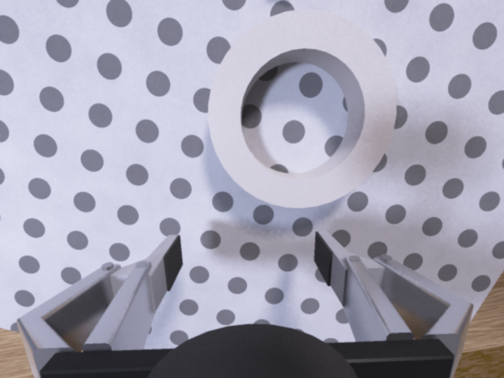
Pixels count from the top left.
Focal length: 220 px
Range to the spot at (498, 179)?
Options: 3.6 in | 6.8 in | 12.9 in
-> 6.8 in
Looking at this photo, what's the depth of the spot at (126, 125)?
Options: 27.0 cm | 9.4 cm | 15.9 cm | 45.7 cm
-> 15.9 cm
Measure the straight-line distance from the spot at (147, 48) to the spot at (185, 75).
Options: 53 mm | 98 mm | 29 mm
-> 29 mm
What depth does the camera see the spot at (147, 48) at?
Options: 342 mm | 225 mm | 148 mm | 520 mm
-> 148 mm
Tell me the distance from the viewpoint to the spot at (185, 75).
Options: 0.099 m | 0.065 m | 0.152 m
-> 0.152 m
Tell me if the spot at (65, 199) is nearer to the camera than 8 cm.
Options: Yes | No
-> No
